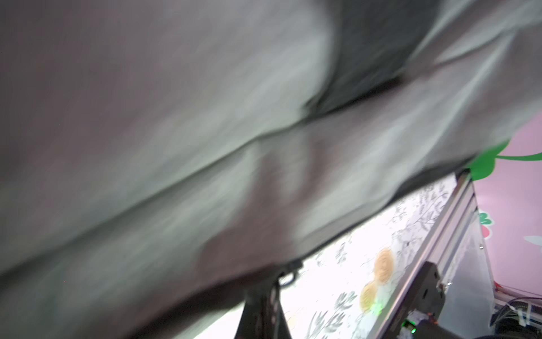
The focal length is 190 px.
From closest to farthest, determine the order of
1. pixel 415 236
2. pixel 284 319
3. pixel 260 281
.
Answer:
pixel 284 319, pixel 260 281, pixel 415 236

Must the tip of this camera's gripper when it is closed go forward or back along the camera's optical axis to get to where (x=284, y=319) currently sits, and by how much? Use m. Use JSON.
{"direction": "back", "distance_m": 0.029}

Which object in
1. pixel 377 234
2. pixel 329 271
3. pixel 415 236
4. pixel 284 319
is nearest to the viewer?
pixel 284 319

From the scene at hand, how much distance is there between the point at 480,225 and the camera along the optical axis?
0.37 metres

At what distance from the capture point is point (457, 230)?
1.012ft

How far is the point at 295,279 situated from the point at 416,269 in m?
0.20

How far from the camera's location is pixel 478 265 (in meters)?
0.35

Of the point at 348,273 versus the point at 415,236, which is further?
the point at 415,236

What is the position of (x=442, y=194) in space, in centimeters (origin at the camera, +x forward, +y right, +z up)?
(29.4, 27.1, -3.5)

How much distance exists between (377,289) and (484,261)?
1.146 feet

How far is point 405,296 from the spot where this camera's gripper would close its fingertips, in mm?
235

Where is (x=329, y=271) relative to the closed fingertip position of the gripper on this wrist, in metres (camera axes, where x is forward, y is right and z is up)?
(0.079, 0.057, -0.036)

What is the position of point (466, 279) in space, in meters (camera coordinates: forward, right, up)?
(0.321, 0.339, -0.173)

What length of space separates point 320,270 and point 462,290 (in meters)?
0.33

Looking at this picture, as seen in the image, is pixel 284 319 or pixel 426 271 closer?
pixel 284 319

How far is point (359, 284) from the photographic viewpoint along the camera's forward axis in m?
0.20

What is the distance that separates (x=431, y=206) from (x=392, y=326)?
16.4 cm

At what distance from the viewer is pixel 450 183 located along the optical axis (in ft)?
1.01

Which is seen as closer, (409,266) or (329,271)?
(329,271)

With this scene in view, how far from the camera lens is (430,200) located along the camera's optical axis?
27.5 centimetres

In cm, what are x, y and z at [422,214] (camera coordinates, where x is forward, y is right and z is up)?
(26.3, 21.6, -5.7)

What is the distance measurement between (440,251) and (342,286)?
8.00 inches

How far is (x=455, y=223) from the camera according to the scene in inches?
12.15

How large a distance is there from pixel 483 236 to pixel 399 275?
0.30m

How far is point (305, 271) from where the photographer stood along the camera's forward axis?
160 millimetres

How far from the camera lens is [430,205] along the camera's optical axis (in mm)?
275
